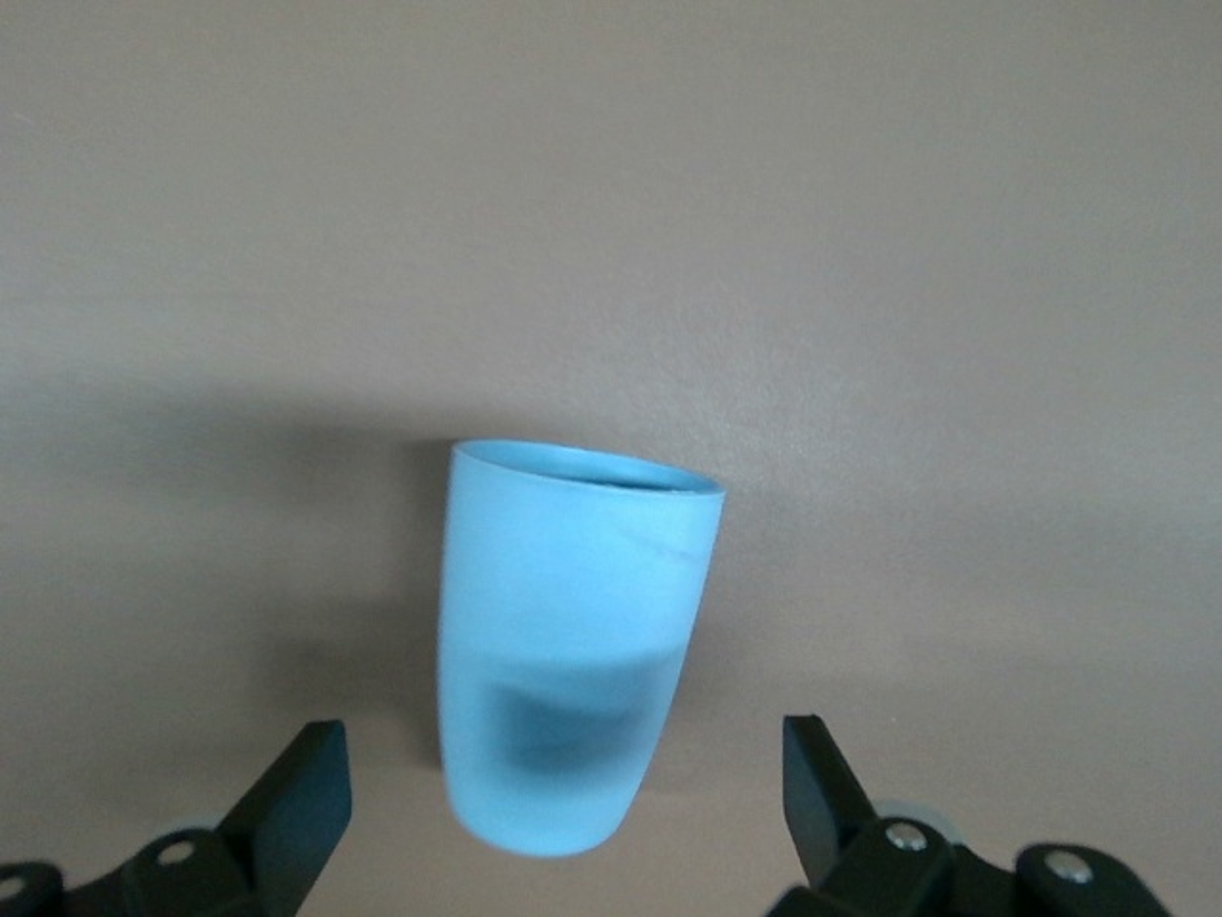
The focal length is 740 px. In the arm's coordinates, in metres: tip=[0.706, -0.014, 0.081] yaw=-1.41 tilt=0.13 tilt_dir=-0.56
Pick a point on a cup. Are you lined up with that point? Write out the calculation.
Cup: pixel (573, 612)
Where the gripper would land: (565, 707)
Offset right in the picture ~ 0.003 m
Offset up in the picture ~ 0.025 m
Picture right, in the arm's axes = (cos(yaw), sin(yaw)) = (cos(-1.41), sin(-1.41)) = (0.160, -0.987)
Picture up, in the arm's axes = (-sin(yaw), cos(yaw)) = (0.987, 0.160)
Move = offset right * picture right + offset up * picture up = 0.003 * (0.160, -0.987) + 0.025 * (0.987, 0.160) = (0.025, 0.001) m
Goal = tip + move = (0.706, -0.014) + (0.025, 0.001) = (0.731, -0.013) m
Length of the move = sqrt(0.025**2 + 0.001**2) = 0.025 m
Lined up (within 0.02 m)? 0.025 >= 0.02, so no
